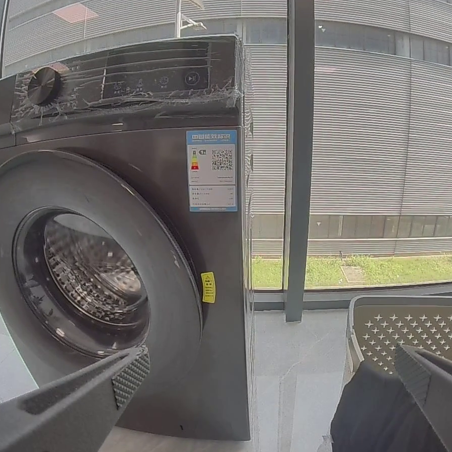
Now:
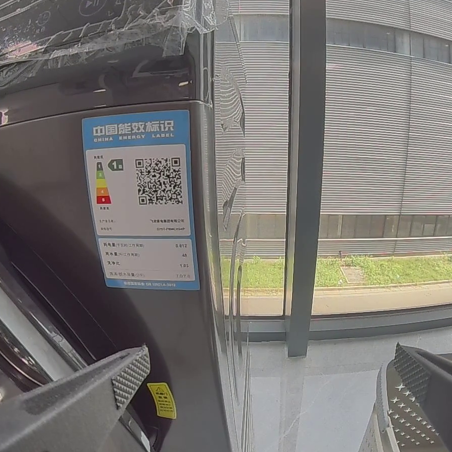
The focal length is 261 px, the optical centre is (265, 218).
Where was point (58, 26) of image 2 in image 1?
[175, 87]
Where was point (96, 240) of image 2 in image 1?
[188, 188]
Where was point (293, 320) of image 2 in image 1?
[290, 294]
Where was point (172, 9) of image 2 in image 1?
[231, 88]
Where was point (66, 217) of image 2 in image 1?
[172, 176]
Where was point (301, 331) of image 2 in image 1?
[296, 302]
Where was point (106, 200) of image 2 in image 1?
[196, 168]
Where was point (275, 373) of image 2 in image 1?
[275, 334]
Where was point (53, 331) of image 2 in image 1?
[165, 229]
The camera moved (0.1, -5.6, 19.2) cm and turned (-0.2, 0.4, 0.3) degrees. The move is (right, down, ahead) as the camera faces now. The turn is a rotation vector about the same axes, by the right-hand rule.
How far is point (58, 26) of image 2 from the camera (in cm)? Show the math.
Match in image 1: (175, 87)
Lens distortion: too large to triangulate
Depth by eye ≈ 10.3 cm
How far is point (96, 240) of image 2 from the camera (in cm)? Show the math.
Match in image 1: (188, 188)
Lens distortion: too large to triangulate
Depth by eye ≈ 14.9 cm
